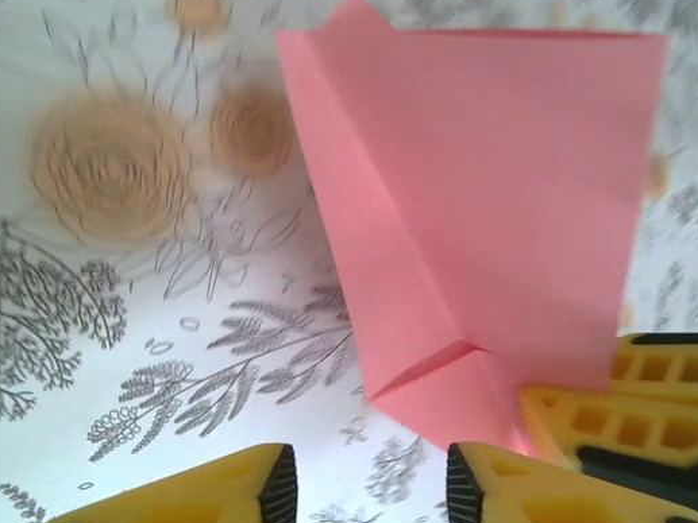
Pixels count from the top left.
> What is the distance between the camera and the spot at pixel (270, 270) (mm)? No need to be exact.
168
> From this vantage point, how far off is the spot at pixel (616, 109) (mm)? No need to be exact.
103
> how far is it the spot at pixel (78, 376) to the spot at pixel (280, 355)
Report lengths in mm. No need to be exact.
58
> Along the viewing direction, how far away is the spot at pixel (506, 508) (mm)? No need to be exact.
65
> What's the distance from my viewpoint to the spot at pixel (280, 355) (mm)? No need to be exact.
169
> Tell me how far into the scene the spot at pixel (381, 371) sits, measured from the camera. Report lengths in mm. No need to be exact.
144
